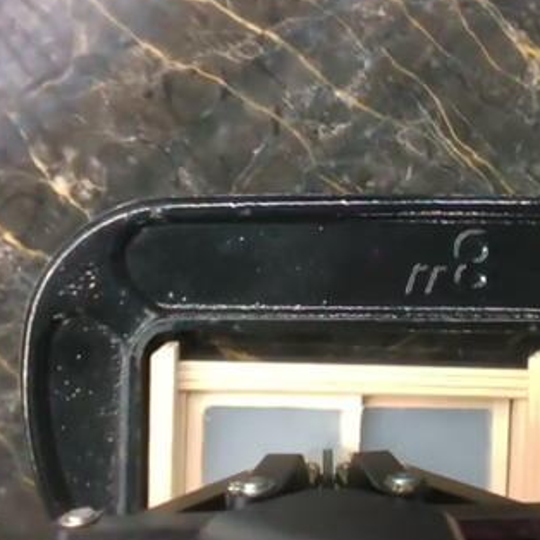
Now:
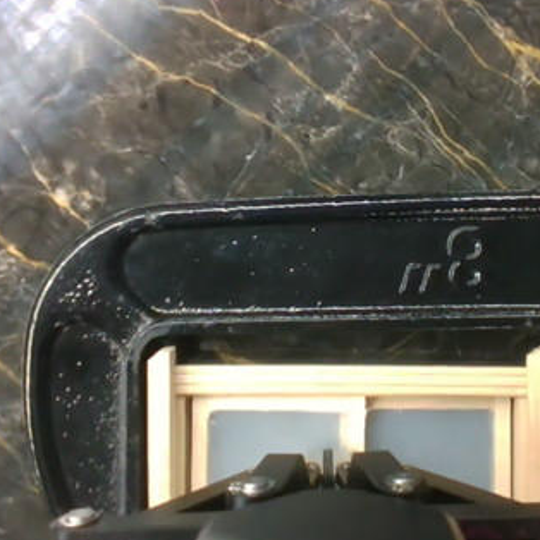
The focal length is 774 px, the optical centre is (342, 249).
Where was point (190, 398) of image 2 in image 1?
[189, 393]
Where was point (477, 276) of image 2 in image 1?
[482, 279]
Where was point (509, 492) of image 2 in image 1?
[506, 492]
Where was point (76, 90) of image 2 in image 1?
[78, 75]
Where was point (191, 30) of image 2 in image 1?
[200, 18]
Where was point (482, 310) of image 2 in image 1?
[486, 313]
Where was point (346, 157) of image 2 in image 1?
[355, 154]
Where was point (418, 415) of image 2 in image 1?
[418, 414]
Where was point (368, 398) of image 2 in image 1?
[366, 396]
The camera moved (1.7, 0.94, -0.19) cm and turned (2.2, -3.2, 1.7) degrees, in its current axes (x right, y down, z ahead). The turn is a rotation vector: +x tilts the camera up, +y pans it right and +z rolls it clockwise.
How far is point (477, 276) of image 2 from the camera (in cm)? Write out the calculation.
In image 1: (482, 279)
Lens distortion: small
With the camera's turn undone = (482, 279) rotated by (-2.2, 3.2, -1.7) degrees = (529, 304)
Parallax in x = 529 - 477 = 52 px
Pixels from centre = 529 - 342 = 187 px
Depth = (focal length * move right - pixels from centre * move ahead) / parallax = (774 * 1.7 - 187 * (-0.19)) / 52 = (1315.8 - (-35.53)) / 52 = 1351.33 / 52 = 26.0 cm
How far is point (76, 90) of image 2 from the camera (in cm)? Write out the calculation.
In image 1: (78, 75)
Lens distortion: small
With the camera's turn undone = (78, 75) rotated by (-2.2, 3.2, -1.7) degrees = (123, 116)
Parallax in x = 123 - 76 = 47 px
Pixels from centre = 123 - 342 = -219 px
Depth = (focal length * move right - pixels from centre * move ahead) / parallax = (774 * 1.7 - (-219) * (-0.19)) / 47 = (1315.8 - 41.61) / 47 = 1274.19 / 47 = 27.1 cm
